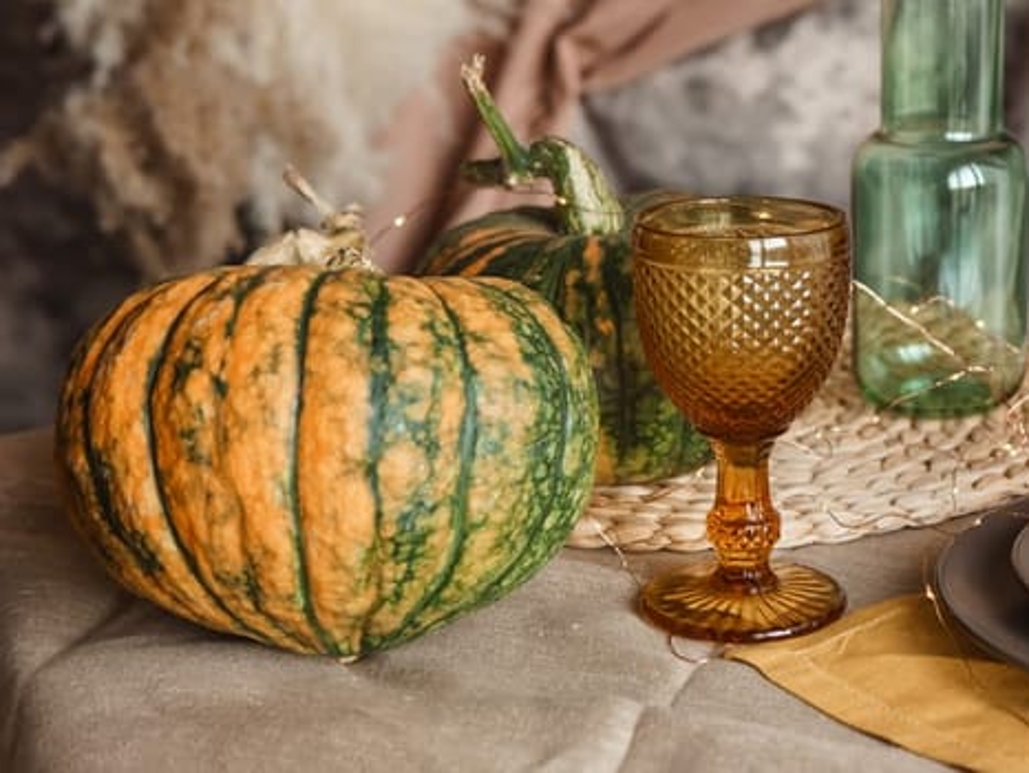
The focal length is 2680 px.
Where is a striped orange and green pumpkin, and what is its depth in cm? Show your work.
Position in the image: (325, 451)
Endpoints: (60, 456), (595, 438)
Apparent size = sqrt((595 - 60)^2 + (456 - 438)^2) = 535 px
Actual size ≈ 19.5 cm
Depth = focal length * actual size / apparent size = 2680 * 19.5 / 535 = 97.7 cm
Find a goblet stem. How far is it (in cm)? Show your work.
Position in the image: (740, 564)
Endpoints: (738, 639), (747, 442)
Apparent size = sqrt((747 - 738)^2 + (639 - 442)^2) = 197 px
Actual size ≈ 7.8 cm
Depth = focal length * actual size / apparent size = 2680 * 7.8 / 197 = 106.1 cm
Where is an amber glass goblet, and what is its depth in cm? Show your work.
Position in the image: (740, 389)
Endpoints: (740, 197), (740, 639)
Apparent size = 639 - 197 = 442 px
Actual size ≈ 16.8 cm
Depth = focal length * actual size / apparent size = 2680 * 16.8 / 442 = 101.9 cm
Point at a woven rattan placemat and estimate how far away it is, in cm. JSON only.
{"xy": [875, 469], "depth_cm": 124.6}
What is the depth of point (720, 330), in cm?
100.3
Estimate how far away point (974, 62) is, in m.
1.319
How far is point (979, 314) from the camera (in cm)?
134.6
